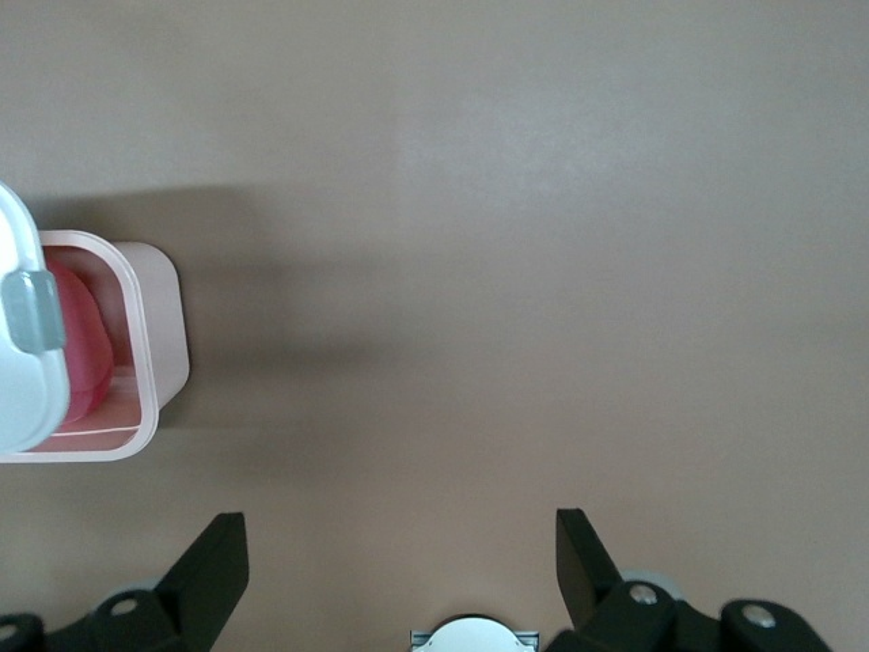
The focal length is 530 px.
Question: The gripper needs to line up with the lid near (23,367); what side-to-side move does that take? (in centimeters)
Answer: Left: 32.1cm

Question: how much further does the gripper need to advance to be level with the lid
(in centimeters)
Answer: 26.0cm

